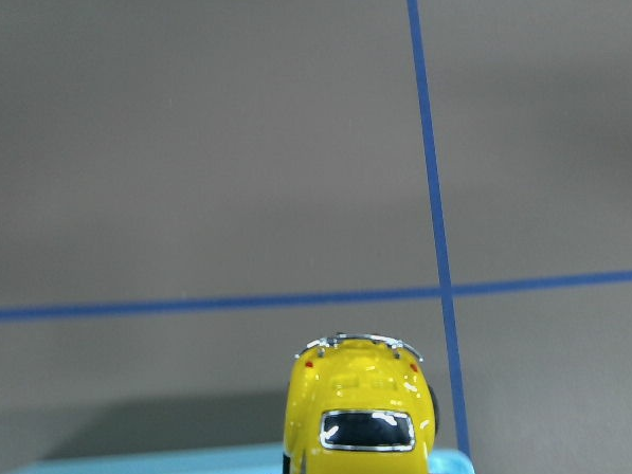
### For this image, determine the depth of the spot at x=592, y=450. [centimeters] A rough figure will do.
42

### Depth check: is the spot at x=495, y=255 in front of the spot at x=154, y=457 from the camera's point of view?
No.

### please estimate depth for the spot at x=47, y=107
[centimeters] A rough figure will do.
43

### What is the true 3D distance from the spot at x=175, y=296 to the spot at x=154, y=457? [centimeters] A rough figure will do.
13

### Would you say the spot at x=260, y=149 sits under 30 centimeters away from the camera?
No.

